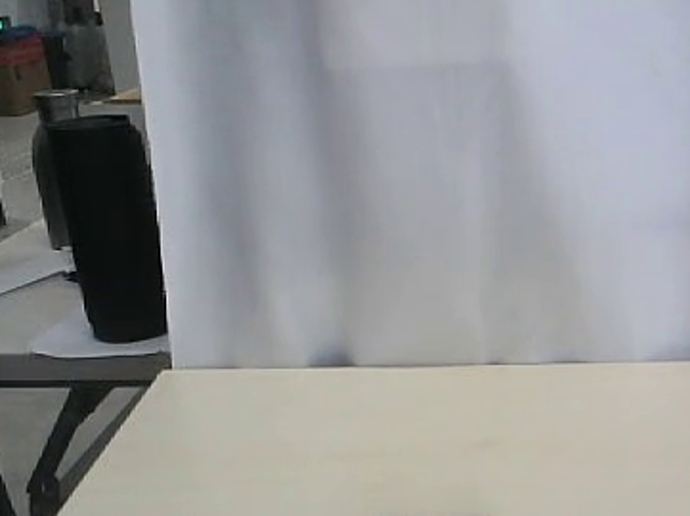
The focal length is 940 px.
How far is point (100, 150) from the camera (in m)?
0.66
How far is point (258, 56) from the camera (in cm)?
58.2
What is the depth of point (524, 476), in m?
0.55
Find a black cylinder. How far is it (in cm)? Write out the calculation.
Position in the image: (106, 184)
Endpoints: (91, 117), (138, 339)
Span in pixels = √((138 - 91)² + (339 - 117)²) = 227 px
Real span ≈ 16.6 cm
Distance = focal length · real span / span in pixels = 940 · 16.6 / 227 = 68.7 cm
